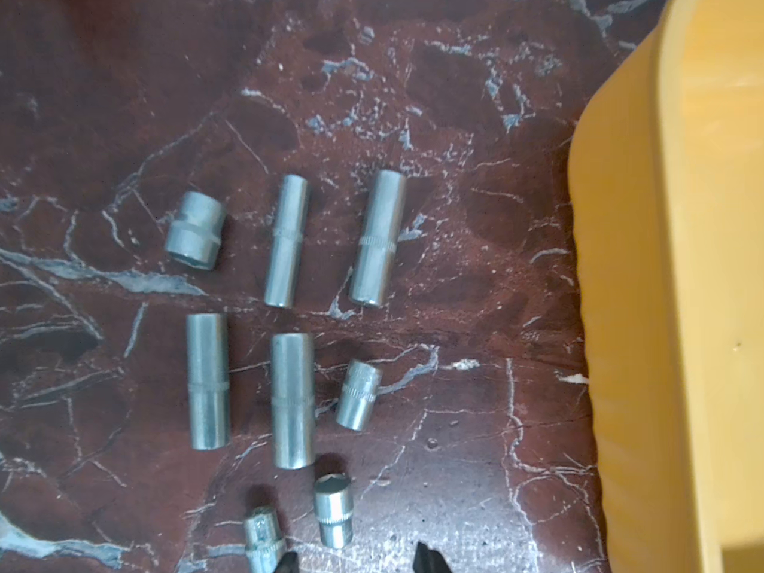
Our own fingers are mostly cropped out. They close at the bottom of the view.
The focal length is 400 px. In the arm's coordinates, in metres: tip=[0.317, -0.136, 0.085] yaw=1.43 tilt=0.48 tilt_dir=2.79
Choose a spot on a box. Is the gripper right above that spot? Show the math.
Box: at (656, 293)
Going straight down, the gripper lands at: (342, 477)
Error right in the image ≈ 0.086 m
Error up in the image ≈ 0.064 m
Image right, in the arm's axes = (cos(yaw), sin(yaw)) = (cos(1.43), sin(1.43)) = (0.140, 0.990)
Image up, in the arm's axes = (-sin(yaw), cos(yaw)) = (-0.990, 0.140)
Move = error right × image right + error up × image up = 0.086 × (0.140, 0.990) + 0.064 × (-0.990, 0.140) = (-0.051, 0.094) m
Goal = tip + move = (0.317, -0.136) + (-0.051, 0.094) = (0.266, -0.042) m
Distance to move = √((-0.051)² + 0.094²) = 0.107 m
Lined up (within 0.02 m)? 0.107 ≥ 0.02, so no
